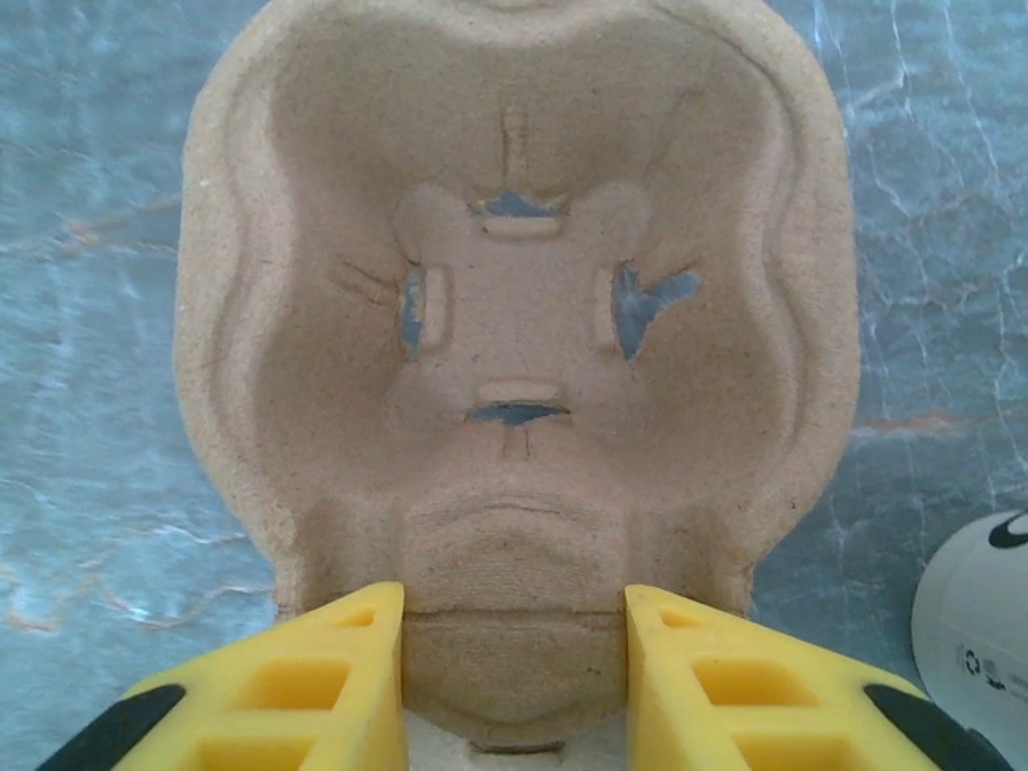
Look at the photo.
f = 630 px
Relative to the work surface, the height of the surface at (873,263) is 0.0 cm.
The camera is 16.1 cm above the work surface.
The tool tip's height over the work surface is 6.4 cm.
